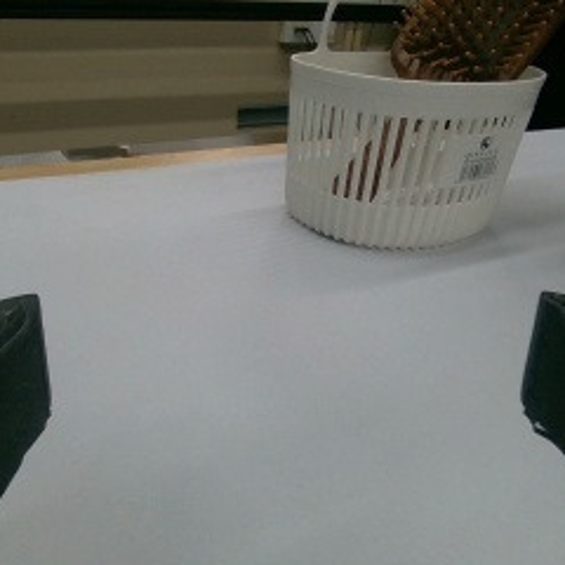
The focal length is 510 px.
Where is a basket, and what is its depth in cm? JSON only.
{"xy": [403, 147], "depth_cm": 28.1}
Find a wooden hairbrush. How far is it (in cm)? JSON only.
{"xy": [469, 41], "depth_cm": 31.0}
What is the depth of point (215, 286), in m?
0.278
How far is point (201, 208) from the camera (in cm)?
36.7
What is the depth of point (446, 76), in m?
0.326
